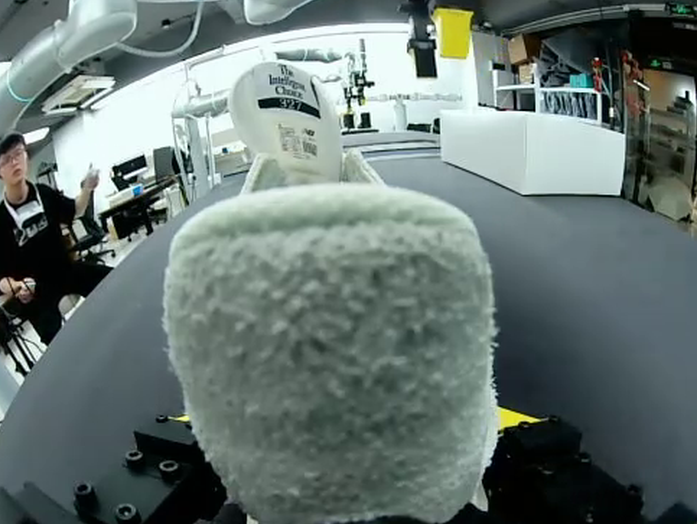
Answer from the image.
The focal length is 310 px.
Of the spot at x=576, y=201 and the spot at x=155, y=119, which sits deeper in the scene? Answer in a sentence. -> Depth comparison of the spot at x=576, y=201 and the spot at x=155, y=119: the farther is the spot at x=155, y=119.
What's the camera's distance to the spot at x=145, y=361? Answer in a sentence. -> In camera coordinates, the spot at x=145, y=361 has a depth of 0.18 m.
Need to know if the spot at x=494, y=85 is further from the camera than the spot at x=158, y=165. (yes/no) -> yes
